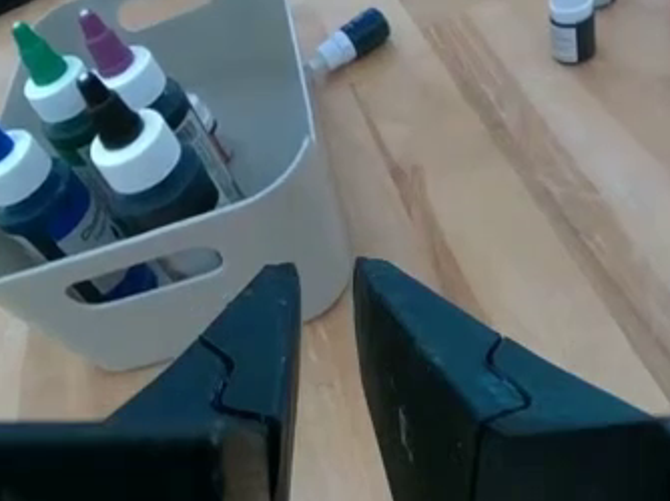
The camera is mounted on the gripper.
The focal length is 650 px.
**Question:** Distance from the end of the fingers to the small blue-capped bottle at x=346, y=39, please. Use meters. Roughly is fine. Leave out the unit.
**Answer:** 0.26

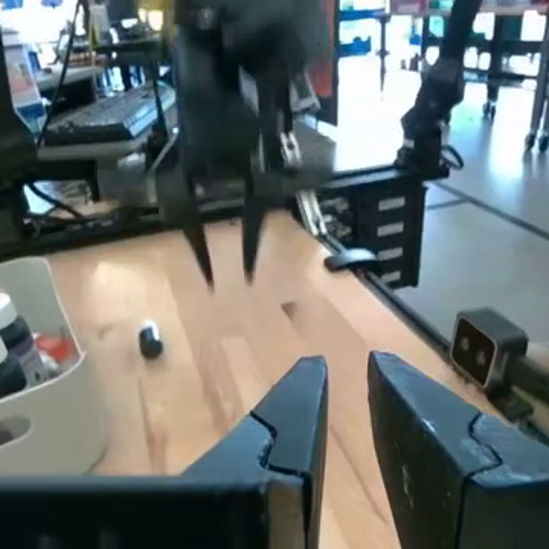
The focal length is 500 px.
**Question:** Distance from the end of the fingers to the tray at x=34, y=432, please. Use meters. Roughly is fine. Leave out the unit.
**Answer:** 0.24

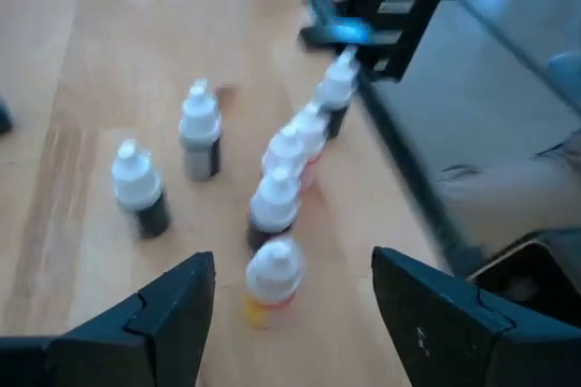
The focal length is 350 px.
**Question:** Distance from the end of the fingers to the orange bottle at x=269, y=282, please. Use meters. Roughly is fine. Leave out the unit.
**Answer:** 0.01

